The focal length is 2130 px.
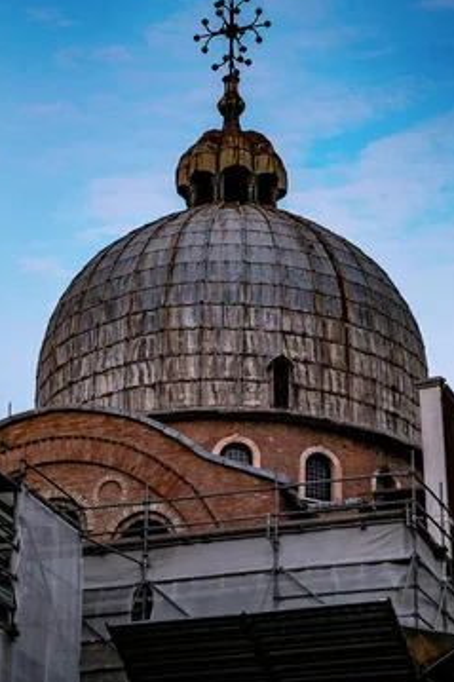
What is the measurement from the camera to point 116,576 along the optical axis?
3069 centimetres

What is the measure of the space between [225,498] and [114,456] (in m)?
2.58

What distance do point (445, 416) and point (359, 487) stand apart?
487 cm

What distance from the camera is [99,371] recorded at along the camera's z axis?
145 ft

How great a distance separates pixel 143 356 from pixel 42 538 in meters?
17.1

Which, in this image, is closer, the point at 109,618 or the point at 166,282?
the point at 109,618

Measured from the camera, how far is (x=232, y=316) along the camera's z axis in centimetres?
4389

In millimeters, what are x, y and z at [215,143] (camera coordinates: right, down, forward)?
(-267, -4612, 49722)

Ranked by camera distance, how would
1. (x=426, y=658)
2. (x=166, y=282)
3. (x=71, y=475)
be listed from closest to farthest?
(x=426, y=658) → (x=71, y=475) → (x=166, y=282)

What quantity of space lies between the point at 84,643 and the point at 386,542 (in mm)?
4388

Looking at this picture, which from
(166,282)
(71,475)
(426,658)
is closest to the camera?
(426,658)

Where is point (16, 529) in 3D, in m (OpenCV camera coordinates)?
(-2.61, 2.33, 26.29)

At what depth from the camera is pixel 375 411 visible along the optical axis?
143ft

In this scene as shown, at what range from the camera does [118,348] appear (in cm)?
4430

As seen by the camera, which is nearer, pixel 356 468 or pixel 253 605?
pixel 253 605

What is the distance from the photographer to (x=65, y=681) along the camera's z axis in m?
26.5

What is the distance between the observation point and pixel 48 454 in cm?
3793

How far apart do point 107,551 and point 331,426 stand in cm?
1230

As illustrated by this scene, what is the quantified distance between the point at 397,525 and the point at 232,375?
46.2 ft

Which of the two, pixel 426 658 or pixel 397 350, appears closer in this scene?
pixel 426 658

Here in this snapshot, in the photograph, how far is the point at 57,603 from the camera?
26846 millimetres

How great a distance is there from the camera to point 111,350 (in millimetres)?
44425

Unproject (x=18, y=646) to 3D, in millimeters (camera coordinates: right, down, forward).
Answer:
(-2511, 3676, 25507)
